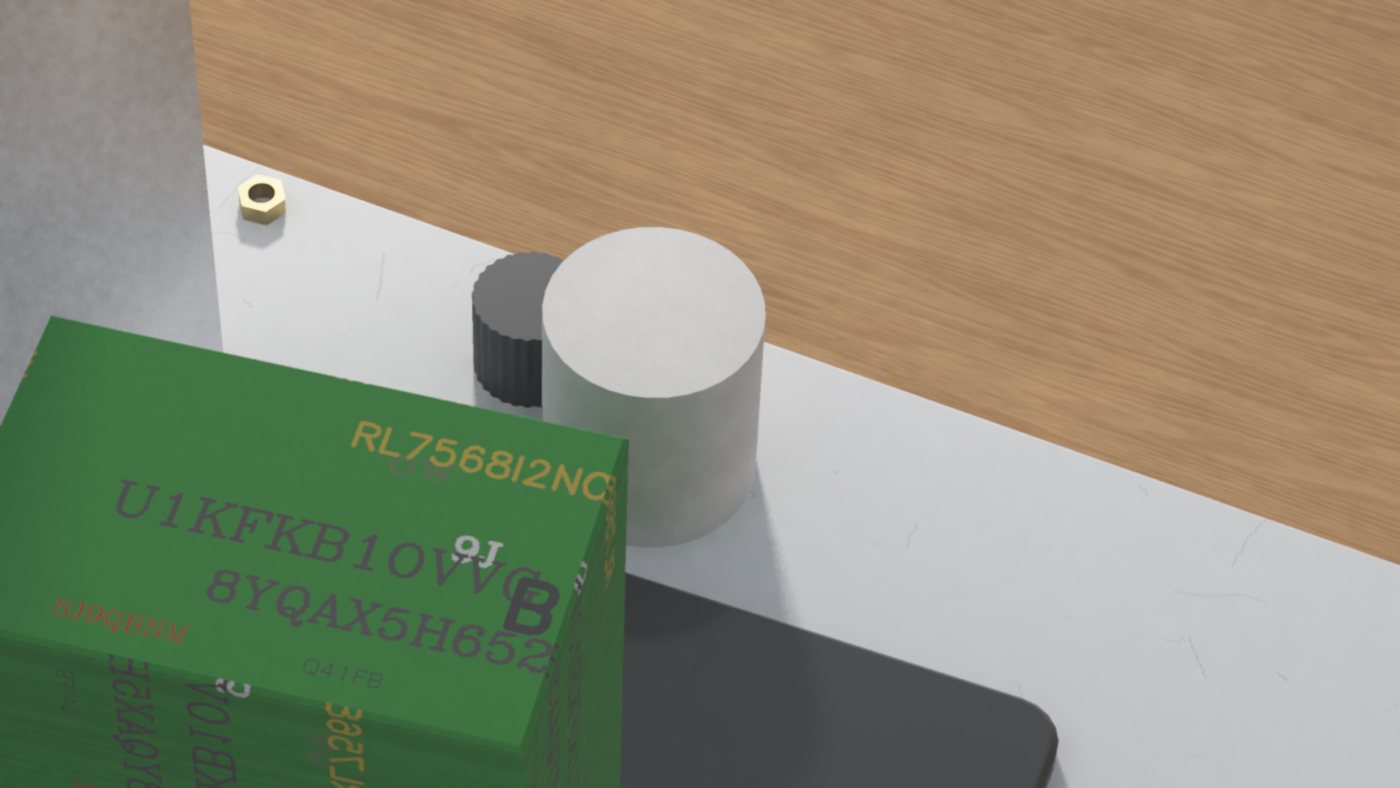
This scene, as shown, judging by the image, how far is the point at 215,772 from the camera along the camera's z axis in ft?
2.12

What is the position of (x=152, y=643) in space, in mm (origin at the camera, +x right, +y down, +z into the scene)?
(-85, 39, 631)

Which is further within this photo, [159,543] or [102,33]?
[102,33]

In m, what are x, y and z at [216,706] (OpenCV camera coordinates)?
(-0.075, 0.049, 0.632)

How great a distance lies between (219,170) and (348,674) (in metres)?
0.30

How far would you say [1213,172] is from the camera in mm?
1924

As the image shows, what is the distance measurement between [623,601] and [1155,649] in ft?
0.59

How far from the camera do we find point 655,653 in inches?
32.34

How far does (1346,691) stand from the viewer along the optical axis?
83.1 centimetres

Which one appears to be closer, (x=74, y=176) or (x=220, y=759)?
(x=220, y=759)

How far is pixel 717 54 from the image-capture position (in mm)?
1963

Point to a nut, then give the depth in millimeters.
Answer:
(262, 191), 905 millimeters

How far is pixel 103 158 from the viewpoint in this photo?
78.3 cm

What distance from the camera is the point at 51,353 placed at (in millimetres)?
667

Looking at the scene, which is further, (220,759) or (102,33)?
(102,33)

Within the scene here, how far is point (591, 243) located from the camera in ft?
2.74

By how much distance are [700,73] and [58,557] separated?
1329 mm

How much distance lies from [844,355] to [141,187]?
3.476 feet
